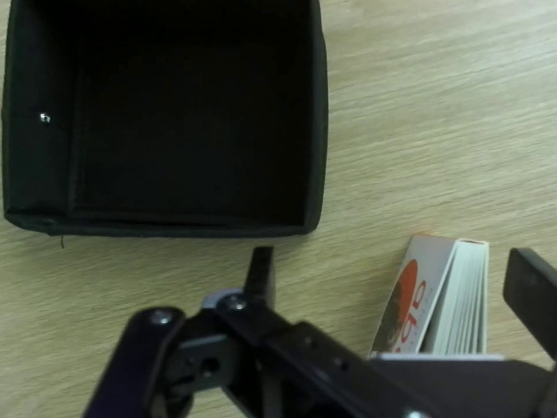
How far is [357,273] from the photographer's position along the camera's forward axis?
10.66 inches

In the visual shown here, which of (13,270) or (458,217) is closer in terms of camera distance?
(458,217)

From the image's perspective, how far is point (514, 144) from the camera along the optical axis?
0.259 m

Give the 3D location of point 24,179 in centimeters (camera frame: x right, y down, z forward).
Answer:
(-14.3, -1.7, 25.4)

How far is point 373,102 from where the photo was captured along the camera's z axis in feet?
0.896

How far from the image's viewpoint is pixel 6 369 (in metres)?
0.304

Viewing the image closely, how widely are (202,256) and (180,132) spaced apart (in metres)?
0.084

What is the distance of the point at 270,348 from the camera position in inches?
3.62

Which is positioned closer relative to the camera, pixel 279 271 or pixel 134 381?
pixel 134 381

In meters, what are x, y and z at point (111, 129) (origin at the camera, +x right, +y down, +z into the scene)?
(-0.111, -0.053, 0.296)

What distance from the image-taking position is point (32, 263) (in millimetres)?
305

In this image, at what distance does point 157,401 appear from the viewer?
0.084m

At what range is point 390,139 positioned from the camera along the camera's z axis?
0.271 metres

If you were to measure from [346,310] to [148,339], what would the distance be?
0.188m

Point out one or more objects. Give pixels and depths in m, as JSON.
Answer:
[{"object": "book", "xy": [467, 296], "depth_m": 0.163}]

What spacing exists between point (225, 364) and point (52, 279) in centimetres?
23.1

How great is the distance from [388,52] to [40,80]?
0.213 m
